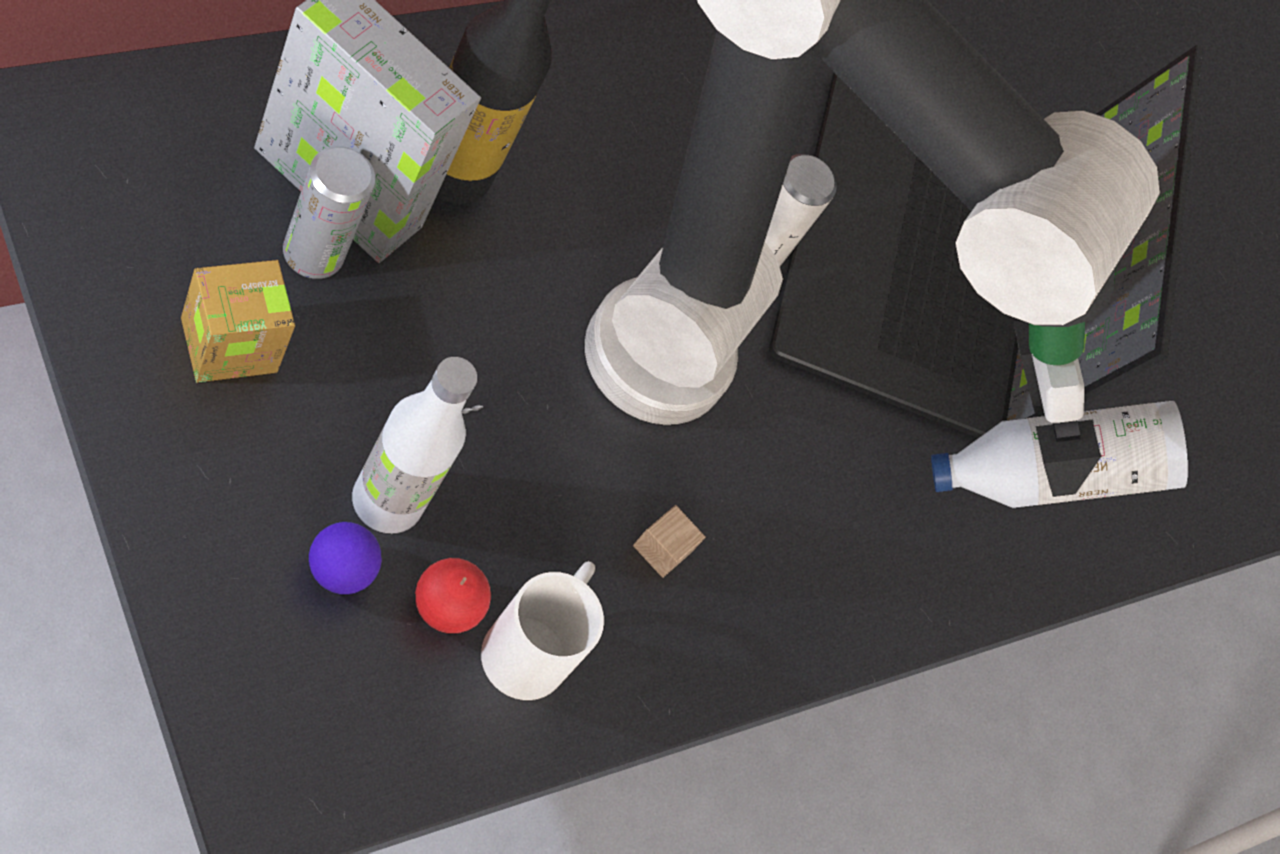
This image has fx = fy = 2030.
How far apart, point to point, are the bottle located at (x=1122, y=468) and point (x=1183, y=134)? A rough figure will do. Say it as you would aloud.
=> Forty-one centimetres.
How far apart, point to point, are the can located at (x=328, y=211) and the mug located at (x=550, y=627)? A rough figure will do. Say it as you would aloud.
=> Thirty-eight centimetres.
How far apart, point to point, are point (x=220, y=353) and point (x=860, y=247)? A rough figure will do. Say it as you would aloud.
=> Sixty-three centimetres.
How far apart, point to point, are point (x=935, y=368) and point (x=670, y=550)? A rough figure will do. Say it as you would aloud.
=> Thirty-six centimetres.
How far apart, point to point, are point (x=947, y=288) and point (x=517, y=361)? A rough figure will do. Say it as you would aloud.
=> Forty-four centimetres.
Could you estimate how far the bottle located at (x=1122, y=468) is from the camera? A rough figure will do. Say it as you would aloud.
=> One hundred fifty-eight centimetres.
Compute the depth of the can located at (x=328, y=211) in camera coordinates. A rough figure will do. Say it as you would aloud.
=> One hundred sixty-four centimetres.
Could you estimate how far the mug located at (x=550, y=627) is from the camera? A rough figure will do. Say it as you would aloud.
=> One hundred sixty-six centimetres.
